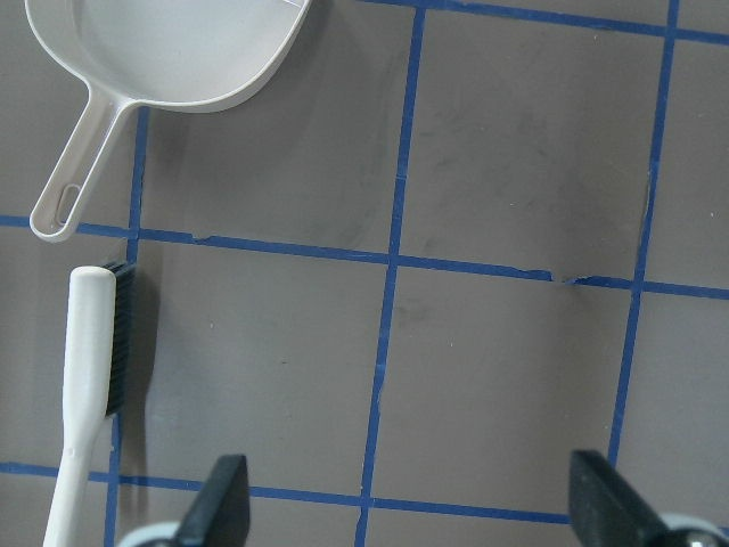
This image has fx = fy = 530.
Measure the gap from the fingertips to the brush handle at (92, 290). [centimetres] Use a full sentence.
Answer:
Measured from the fingertips, the brush handle at (92, 290) is 37.3 centimeters away.
